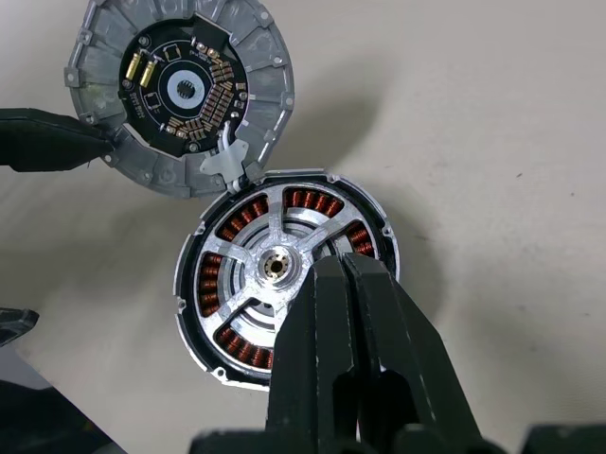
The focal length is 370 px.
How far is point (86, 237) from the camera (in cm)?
24.8
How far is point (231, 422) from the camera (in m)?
0.17
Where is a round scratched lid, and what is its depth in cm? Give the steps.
Pixel: (186, 80)
Opposite edges: (72, 98), (294, 98)
Span in the image = 294 - 72 = 222 px
Actual span: about 9.9 cm
Distance from the camera = focal length * actual span / span in the image = 370 * 9.9 / 222 = 16.5 cm
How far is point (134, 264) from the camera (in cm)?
22.7
